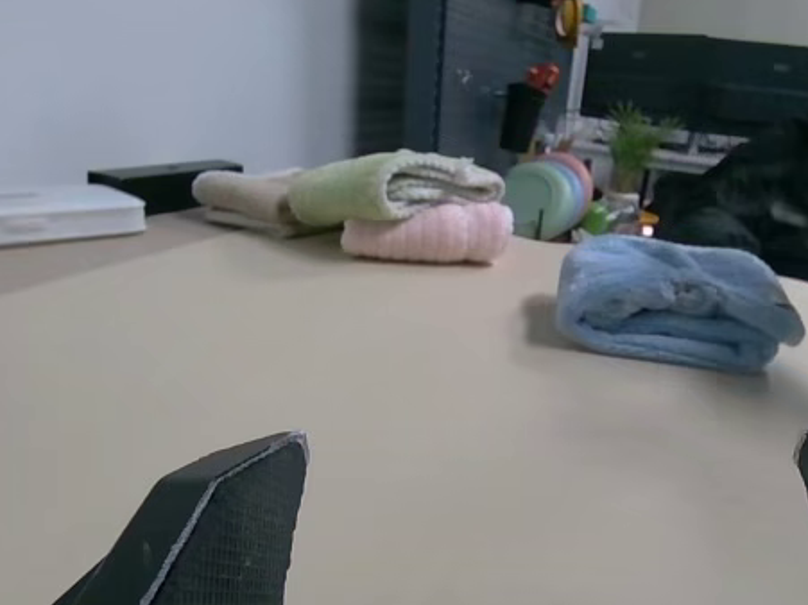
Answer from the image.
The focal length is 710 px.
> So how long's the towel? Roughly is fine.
151 millimeters.
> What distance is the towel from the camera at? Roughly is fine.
435 millimeters.
